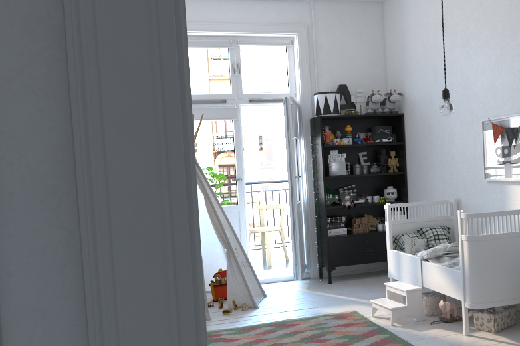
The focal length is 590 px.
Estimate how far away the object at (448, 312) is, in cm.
426.8
